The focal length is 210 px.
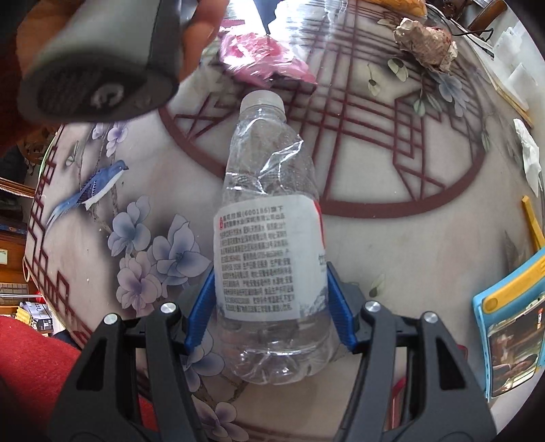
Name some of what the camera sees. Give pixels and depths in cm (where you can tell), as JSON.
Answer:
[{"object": "pink snack wrapper", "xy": [262, 56], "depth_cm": 14.4}, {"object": "crushed clear plastic bottle", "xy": [268, 238]}]

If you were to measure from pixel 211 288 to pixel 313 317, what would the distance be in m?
0.051

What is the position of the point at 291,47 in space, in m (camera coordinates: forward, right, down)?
(0.173, 0.022, -0.178)

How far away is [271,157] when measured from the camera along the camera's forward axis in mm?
112

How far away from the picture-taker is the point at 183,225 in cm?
14.7

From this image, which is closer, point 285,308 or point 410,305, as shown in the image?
point 285,308

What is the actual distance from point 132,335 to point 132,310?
4.31 inches

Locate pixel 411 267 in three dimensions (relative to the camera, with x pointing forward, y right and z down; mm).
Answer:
(125, 102, 40)

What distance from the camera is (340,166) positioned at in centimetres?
14.3

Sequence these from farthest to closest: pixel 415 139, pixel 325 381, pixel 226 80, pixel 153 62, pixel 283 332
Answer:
pixel 226 80
pixel 415 139
pixel 325 381
pixel 283 332
pixel 153 62

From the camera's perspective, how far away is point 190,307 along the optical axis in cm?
7.8

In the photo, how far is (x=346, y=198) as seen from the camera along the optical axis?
13.9 centimetres

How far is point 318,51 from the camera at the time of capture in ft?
0.553

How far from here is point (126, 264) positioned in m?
0.147

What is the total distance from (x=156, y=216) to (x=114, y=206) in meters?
0.057

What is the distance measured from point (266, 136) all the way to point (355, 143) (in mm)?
73

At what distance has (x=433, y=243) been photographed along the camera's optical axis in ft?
0.411

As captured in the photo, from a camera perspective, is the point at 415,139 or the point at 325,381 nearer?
the point at 325,381
